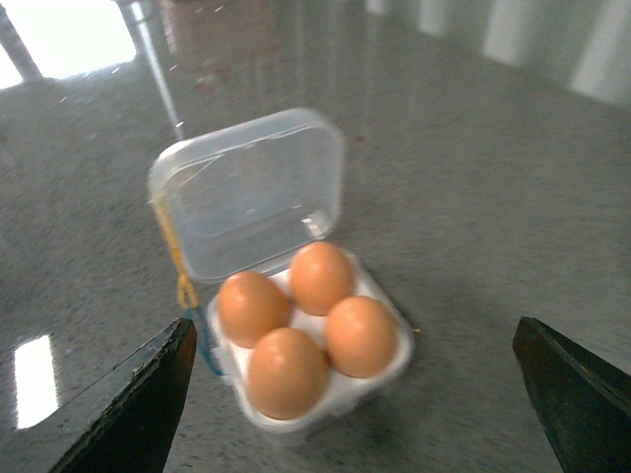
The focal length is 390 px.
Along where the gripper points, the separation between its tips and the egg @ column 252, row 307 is 9.4 centimetres.
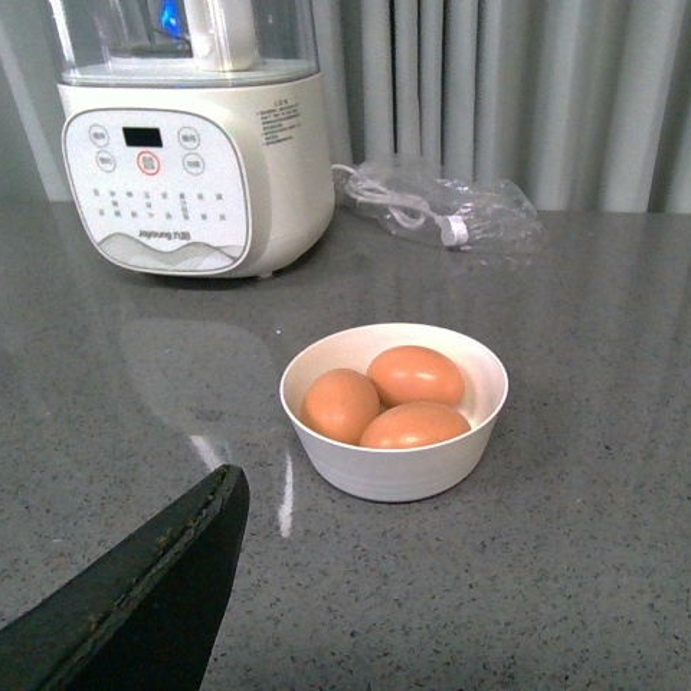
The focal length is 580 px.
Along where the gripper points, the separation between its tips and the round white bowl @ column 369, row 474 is 13.0 centimetres.
